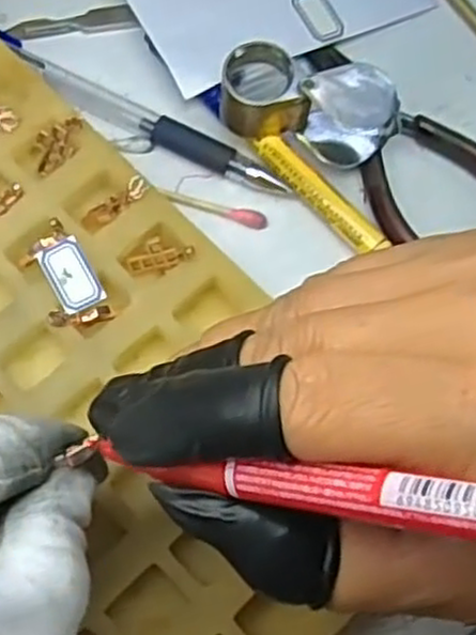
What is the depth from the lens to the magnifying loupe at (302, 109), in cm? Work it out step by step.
Edge pixels: (220, 83), (399, 124)
Physical span across the line of sight ≈ 6.1 cm
Span in pixels = √((399 − 220)² + (124 − 83)²) = 184 px
Focal length ≈ 780 px
Depth = focal length × physical span / span in pixels = 780 × 6.1 / 184 = 25.9 cm
